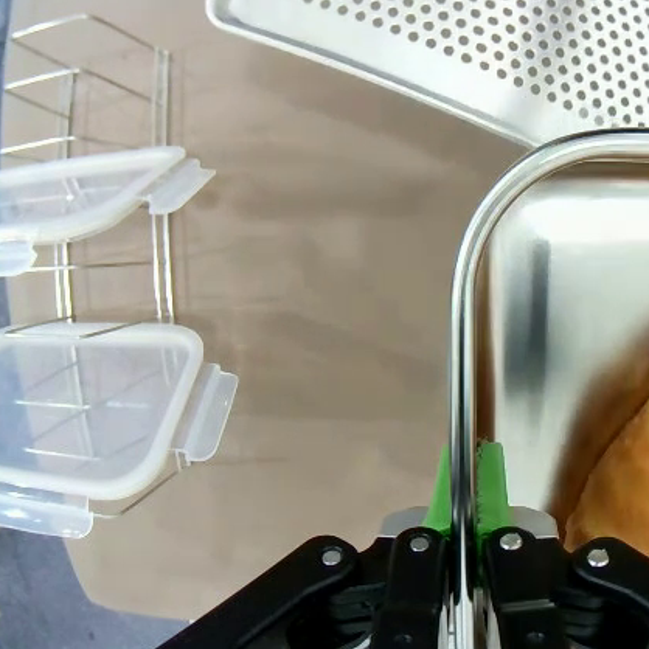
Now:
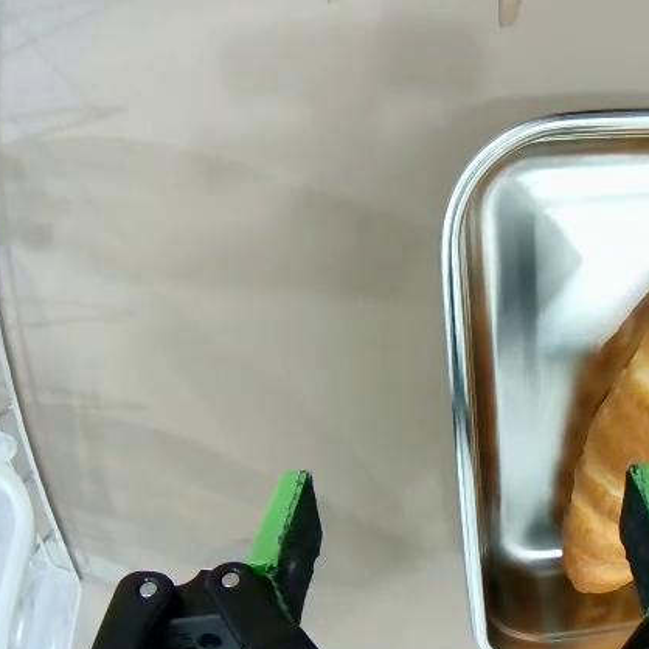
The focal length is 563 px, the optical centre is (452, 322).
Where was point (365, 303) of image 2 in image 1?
[405, 219]
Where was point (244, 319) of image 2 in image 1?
[339, 234]
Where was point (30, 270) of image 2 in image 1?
[199, 221]
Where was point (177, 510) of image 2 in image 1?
[284, 372]
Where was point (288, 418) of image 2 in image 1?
[362, 292]
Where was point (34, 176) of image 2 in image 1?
[208, 164]
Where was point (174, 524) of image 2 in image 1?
[280, 385]
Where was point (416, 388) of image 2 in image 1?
[434, 265]
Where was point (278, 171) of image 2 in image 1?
[358, 155]
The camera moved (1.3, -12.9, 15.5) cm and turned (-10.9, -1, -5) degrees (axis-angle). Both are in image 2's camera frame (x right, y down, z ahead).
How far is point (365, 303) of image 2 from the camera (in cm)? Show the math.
In image 1: (405, 219)
Lens distortion: small
Corrected for the turn = (405, 219) rotated by (10.9, 1, 5) degrees = (427, 100)
Shift in y = 100 − 303 = -203 px
Pixels from centre = 100 − 322 = -222 px
Depth = (focal length × move down − pixels from centre × move ahead) ÷ shift = (563 × (-12.9) − (-222) × 15.5) ÷ (-203) = (-7262.7 − (-3441)) ÷ (-203) = -3821.7 ÷ (-203) = 18.8 cm
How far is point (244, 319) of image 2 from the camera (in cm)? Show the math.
In image 1: (339, 234)
Lens distortion: too large to triangulate
Depth by eye ≈ 18.8 cm
